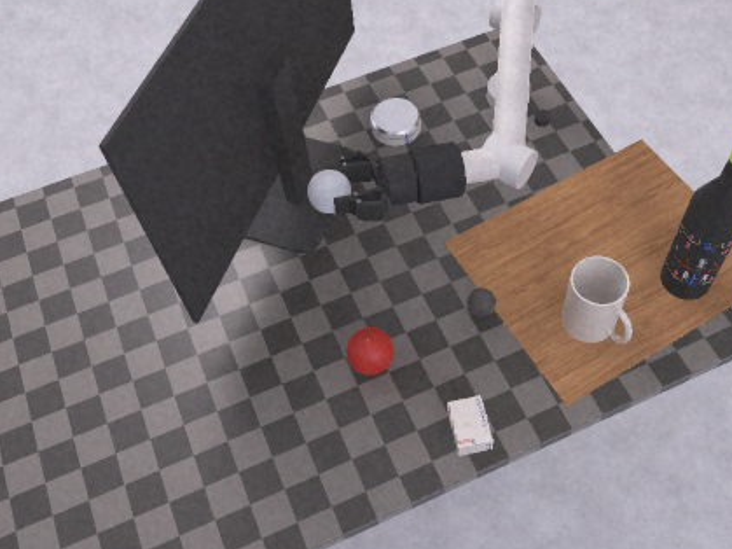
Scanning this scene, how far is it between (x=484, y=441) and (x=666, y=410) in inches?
33.86

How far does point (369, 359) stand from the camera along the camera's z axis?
1165 mm

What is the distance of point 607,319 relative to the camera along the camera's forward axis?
1.149 m

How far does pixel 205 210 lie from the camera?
111.5 centimetres

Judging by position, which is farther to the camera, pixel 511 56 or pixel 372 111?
pixel 372 111

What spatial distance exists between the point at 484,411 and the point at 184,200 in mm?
482

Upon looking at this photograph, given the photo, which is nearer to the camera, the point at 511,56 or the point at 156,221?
the point at 156,221

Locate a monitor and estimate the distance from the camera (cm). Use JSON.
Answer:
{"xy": [241, 93], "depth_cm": 112.5}

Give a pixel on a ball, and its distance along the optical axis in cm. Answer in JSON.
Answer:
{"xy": [327, 189], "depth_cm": 106.3}

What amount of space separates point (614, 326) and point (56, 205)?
3.011 ft

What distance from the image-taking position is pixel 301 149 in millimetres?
1307

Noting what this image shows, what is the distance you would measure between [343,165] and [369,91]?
43.8cm

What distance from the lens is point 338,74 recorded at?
241.4cm

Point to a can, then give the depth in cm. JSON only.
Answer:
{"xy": [395, 121], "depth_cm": 141.5}

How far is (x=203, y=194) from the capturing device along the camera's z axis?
3.604 ft

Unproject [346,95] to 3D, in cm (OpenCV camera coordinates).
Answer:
(-3.4, -32.0, 150.3)

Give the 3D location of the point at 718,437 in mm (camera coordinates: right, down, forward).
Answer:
(760, 352, 1762)

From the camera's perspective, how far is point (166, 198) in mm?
1013

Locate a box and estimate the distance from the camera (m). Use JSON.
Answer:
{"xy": [470, 425], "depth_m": 1.124}

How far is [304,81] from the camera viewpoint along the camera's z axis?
4.324 ft
